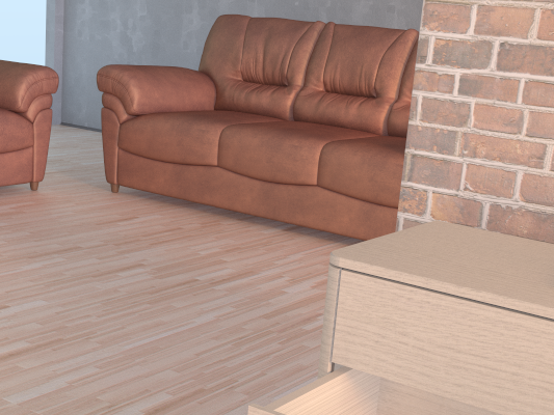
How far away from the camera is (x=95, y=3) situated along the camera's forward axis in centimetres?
710

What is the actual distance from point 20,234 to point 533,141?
105 inches

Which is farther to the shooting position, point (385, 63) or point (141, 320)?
point (385, 63)

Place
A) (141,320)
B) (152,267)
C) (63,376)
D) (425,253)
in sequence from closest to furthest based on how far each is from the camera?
(425,253) → (63,376) → (141,320) → (152,267)

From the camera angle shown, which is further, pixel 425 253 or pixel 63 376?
pixel 63 376

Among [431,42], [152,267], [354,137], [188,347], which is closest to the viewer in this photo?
[431,42]

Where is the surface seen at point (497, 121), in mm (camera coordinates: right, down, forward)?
(391, -152, 1643)

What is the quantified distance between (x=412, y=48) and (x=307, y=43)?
0.59 metres

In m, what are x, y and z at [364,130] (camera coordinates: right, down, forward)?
(0.44, -0.38, 4.63)

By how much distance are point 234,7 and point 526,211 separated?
5.01m

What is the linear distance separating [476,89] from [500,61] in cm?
6

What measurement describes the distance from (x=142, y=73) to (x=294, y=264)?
160cm

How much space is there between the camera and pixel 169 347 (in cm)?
265

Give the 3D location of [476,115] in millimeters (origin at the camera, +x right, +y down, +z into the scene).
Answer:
(358, -164, 1664)

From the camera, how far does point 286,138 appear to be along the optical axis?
4203mm

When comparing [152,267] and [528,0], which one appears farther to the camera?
[152,267]

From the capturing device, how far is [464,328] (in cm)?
123

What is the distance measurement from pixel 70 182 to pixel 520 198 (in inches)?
148

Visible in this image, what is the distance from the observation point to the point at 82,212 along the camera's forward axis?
14.2 ft

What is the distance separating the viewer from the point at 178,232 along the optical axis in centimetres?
408

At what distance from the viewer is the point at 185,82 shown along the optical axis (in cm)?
502

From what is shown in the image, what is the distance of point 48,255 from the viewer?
11.5 feet

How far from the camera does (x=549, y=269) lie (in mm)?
1363
